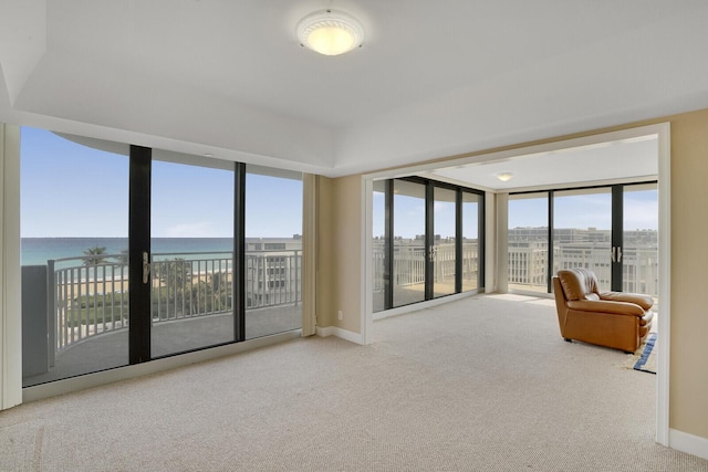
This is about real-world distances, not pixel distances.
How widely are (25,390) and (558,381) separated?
4.36 metres

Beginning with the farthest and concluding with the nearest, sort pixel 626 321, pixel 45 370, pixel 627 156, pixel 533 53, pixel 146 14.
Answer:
pixel 627 156 > pixel 626 321 > pixel 45 370 > pixel 533 53 > pixel 146 14

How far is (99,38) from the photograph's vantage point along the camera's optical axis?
2.13 meters

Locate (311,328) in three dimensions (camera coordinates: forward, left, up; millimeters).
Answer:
(4461, 548, -1196)

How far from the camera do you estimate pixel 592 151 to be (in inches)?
172

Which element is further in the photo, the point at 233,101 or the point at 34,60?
the point at 233,101

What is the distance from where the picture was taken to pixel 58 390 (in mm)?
2801

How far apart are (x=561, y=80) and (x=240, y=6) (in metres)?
2.08

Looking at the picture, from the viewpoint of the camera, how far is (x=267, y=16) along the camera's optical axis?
1.89 m

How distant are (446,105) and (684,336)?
2.30m

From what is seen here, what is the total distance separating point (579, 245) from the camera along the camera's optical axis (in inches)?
273

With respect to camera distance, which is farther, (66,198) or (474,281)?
(474,281)

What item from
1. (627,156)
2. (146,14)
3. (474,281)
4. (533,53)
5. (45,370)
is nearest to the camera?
(146,14)

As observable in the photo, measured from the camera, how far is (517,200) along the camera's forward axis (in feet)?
25.5

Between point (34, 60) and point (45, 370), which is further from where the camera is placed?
point (45, 370)

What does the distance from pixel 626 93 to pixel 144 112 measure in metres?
3.33

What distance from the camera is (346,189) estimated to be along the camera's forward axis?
4.42m

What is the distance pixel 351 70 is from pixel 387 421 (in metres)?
2.53

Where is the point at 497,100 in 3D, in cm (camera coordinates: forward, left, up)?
(268, -111, 105)

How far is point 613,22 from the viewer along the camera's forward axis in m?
1.96

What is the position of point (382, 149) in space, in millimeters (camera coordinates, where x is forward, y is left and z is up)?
(3523, -287, 877)

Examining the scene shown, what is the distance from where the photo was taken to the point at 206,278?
4770 millimetres

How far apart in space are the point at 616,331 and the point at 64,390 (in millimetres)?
5384
